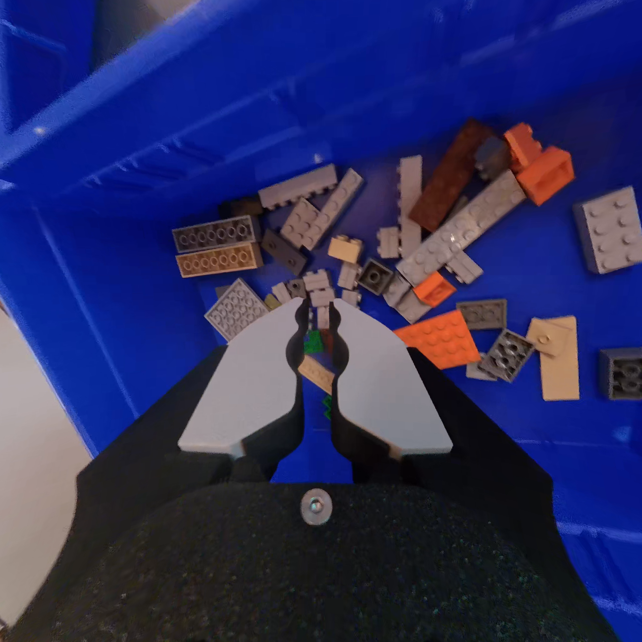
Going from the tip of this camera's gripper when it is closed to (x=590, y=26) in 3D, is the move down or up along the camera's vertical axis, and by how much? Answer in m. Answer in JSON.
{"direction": "up", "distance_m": 0.078}

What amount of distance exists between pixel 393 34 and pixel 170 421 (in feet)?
0.375

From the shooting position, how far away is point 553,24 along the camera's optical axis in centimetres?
7.6

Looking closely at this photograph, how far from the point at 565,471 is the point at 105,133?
25.7 cm

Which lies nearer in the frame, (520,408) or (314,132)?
(314,132)

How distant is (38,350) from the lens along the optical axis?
0.129m

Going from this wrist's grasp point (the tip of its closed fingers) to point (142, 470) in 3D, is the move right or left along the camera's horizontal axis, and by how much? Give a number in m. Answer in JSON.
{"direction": "left", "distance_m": 0.037}

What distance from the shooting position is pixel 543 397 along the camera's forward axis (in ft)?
0.515

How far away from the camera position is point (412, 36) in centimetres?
7.1

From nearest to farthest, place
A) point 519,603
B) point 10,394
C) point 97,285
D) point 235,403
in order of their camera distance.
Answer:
1. point 519,603
2. point 235,403
3. point 97,285
4. point 10,394

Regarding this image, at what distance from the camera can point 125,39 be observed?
0.542 ft

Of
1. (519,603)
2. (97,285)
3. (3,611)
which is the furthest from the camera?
(3,611)

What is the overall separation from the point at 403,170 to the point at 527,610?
0.151m

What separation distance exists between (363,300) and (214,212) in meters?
0.116

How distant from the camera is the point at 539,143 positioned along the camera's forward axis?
11.6 cm

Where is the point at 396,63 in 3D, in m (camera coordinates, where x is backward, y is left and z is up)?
(-0.080, -0.022, 0.076)

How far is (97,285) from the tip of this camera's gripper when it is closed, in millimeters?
125

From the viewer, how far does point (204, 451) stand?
62 millimetres

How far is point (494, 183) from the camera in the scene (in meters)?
0.123

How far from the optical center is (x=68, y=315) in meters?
0.139

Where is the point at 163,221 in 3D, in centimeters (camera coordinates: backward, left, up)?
(-18.5, 10.8, 6.8)

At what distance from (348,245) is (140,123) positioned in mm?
98

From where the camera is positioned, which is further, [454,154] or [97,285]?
[97,285]

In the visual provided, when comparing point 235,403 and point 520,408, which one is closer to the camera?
point 235,403

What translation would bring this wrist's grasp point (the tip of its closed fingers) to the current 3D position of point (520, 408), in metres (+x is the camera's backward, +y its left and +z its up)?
(-0.020, -0.122, -0.062)

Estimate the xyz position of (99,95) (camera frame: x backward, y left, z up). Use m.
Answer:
(-0.072, 0.059, 0.060)

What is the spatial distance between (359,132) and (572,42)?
0.070 metres
